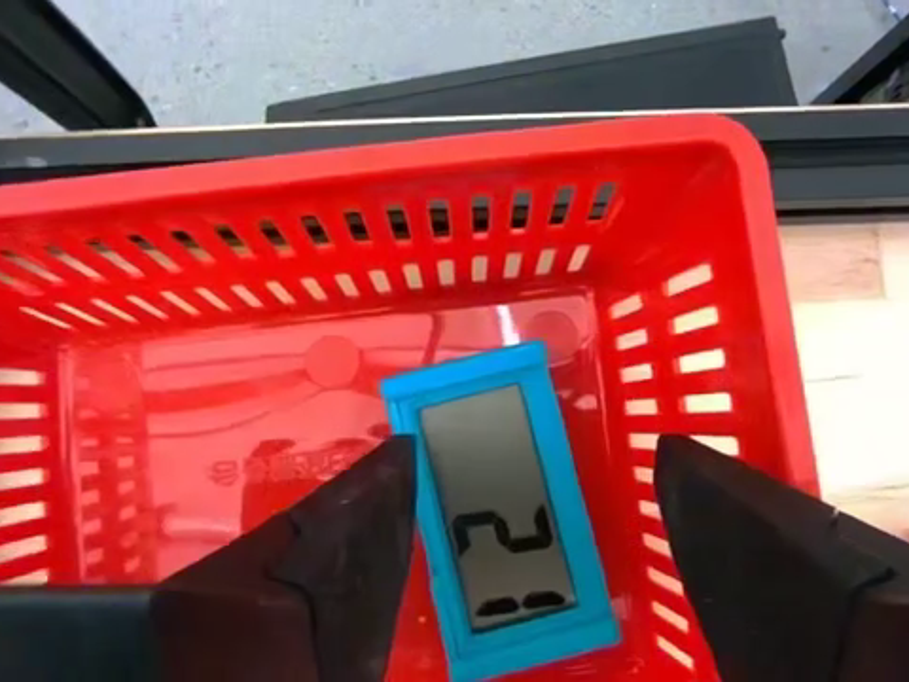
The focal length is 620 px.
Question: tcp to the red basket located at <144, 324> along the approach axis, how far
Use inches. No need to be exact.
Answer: 1 inch.

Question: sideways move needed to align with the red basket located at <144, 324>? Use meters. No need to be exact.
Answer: Left 0.08 meters.

